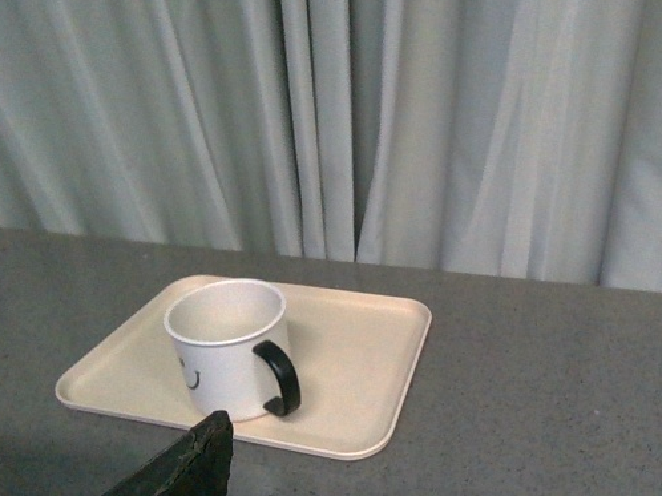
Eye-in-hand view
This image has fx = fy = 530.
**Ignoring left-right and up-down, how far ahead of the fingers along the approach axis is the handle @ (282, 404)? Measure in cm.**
around 25.2 centimeters

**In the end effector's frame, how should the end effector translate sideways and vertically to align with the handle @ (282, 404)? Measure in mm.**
left: 109 millimeters and down: 207 millimeters

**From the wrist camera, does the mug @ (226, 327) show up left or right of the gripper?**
left

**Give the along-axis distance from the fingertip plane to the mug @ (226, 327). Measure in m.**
around 0.316 meters

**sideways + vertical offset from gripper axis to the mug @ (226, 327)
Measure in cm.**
left: 16.8 centimeters and down: 17.4 centimeters

